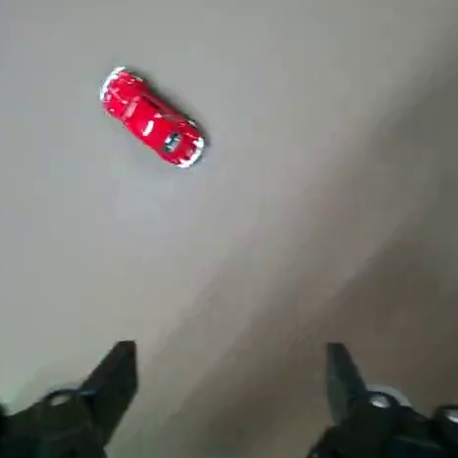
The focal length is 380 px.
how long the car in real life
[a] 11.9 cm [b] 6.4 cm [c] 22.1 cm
a
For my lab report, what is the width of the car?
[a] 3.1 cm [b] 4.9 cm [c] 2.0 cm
b
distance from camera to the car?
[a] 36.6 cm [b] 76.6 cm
a
